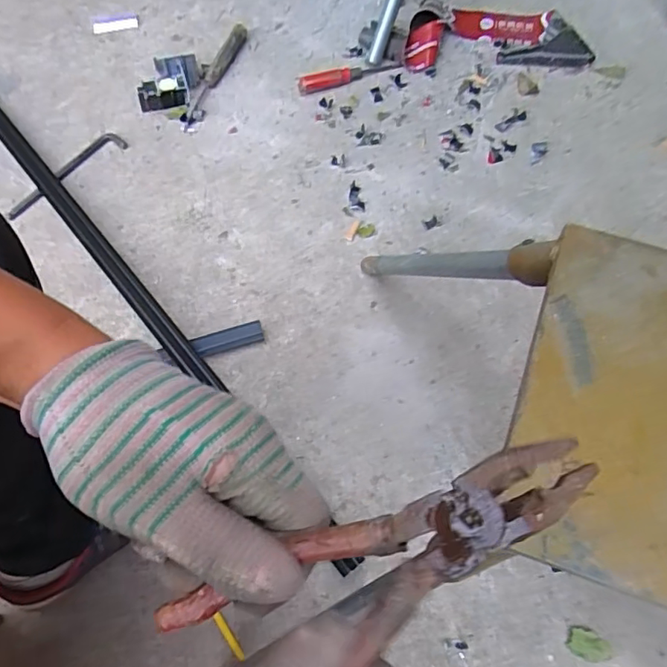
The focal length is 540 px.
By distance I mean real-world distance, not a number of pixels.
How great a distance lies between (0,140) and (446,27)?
0.778 meters

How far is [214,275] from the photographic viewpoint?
2.666 feet

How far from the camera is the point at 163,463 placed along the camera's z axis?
19.2 cm

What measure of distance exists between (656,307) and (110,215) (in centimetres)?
75.8

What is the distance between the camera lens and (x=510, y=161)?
92.4cm

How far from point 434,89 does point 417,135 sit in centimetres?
10.2

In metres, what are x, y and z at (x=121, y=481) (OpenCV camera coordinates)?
(-0.077, 0.054, 0.186)

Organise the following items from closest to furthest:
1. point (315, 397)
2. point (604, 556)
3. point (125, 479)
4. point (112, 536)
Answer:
point (125, 479) < point (604, 556) < point (112, 536) < point (315, 397)

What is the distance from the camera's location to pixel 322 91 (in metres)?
0.964

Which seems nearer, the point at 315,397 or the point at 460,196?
the point at 315,397

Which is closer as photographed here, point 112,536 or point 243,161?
point 112,536

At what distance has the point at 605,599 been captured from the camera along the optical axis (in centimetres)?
64.3

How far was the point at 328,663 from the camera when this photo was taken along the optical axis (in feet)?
0.587

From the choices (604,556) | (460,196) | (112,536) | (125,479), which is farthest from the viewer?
(460,196)

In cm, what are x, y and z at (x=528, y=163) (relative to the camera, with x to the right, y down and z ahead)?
(30.0, -26.0, 92.0)

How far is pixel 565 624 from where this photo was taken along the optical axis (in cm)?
62.7

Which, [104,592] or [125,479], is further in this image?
[104,592]

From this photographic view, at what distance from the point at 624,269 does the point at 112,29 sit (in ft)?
3.334

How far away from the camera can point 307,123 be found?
3.117 feet

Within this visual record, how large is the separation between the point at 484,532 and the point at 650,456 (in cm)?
17.9

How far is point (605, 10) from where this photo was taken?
1073mm

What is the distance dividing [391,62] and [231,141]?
12.14 inches

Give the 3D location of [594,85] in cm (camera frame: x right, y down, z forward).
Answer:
(42.3, -40.0, 99.1)
